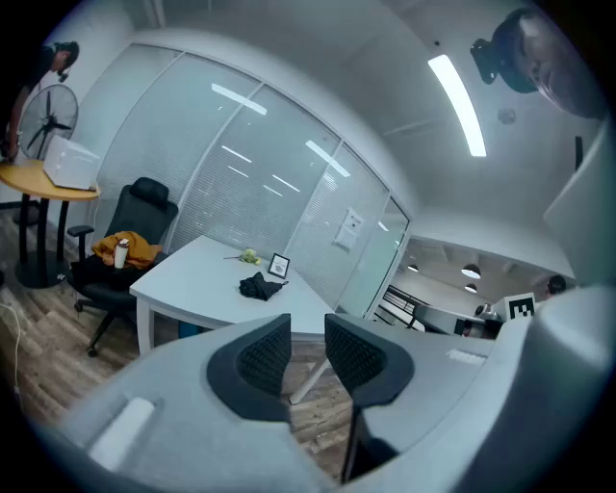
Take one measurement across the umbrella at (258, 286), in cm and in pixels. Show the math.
True size: about 17.4 cm
Endpoints: (242, 279), (274, 293)
Size in the image = sqrt((274 - 242)^2 + (293 - 279)^2) = 35 px
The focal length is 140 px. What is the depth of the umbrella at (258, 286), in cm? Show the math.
Depth = focal length * true size / size in the image = 140 * 17.4 / 35 = 69.6 cm
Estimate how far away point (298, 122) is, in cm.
128.3
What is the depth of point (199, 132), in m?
0.928
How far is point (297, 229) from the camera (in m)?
1.568
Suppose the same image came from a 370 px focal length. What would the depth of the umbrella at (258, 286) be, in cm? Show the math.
Depth = focal length * true size / size in the image = 370 * 17.4 / 35 = 183.9 cm
